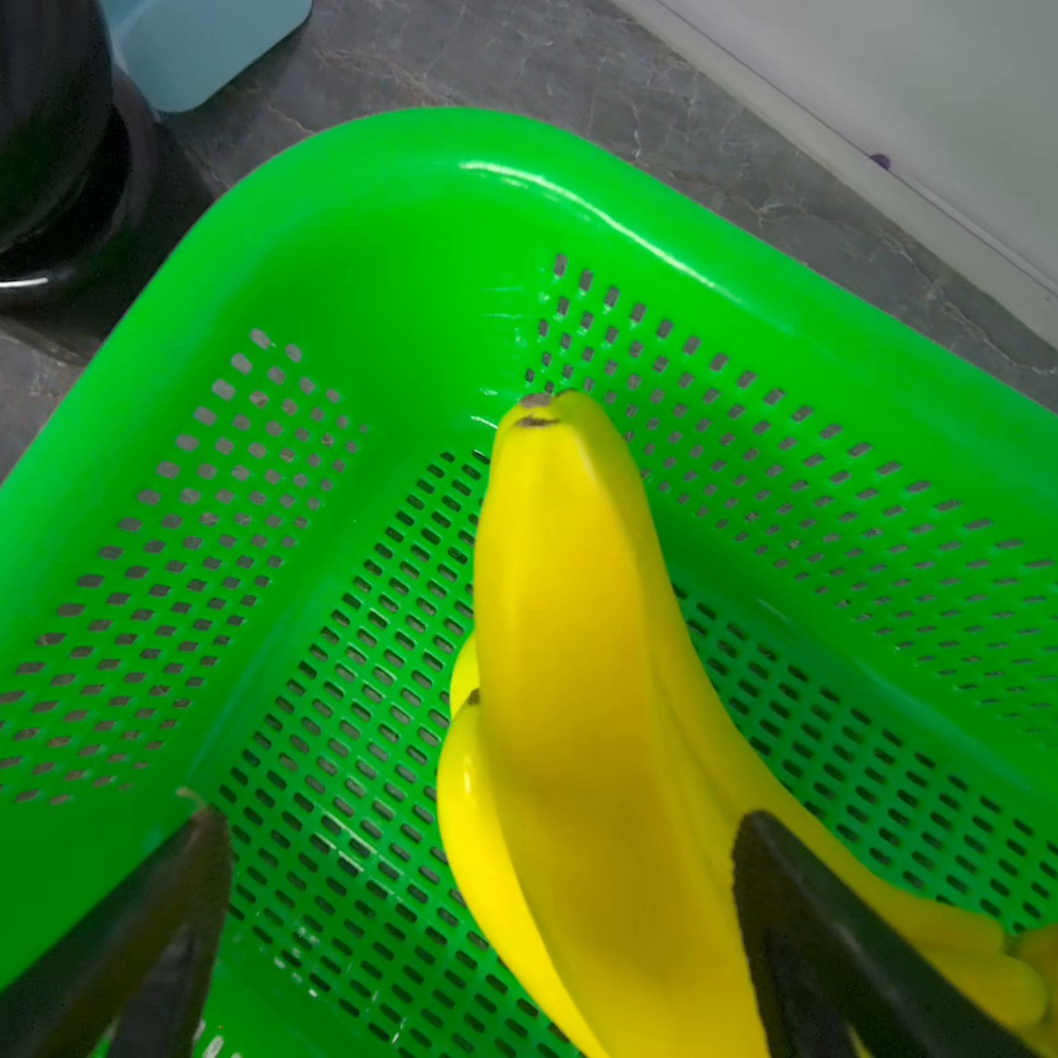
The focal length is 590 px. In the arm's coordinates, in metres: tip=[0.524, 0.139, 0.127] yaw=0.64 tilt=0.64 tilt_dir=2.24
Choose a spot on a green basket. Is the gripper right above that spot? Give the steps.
Green basket: at (1008, 648)
Where the gripper would land: (483, 734)
Offset right in the image ≈ 0.138 m
Offset up in the image ≈ 0.029 m
Image right, in the arm's axes = (cos(yaw), sin(yaw)) = (cos(0.64), sin(0.64)) = (0.802, 0.597)
Image up, in the arm's axes = (-sin(yaw), cos(yaw)) = (-0.597, 0.802)
Move = offset right × image right + offset up × image up = 0.138 × (0.802, 0.597) + 0.029 × (-0.597, 0.802) = (0.093, 0.106) m
New position = tip + move = (0.524, 0.139) + (0.093, 0.106) = (0.617, 0.245) m
Length of the move = √(0.093² + 0.106²) = 0.141 m
Lined up (within 0.02 m)? 0.141 ≥ 0.02, so no
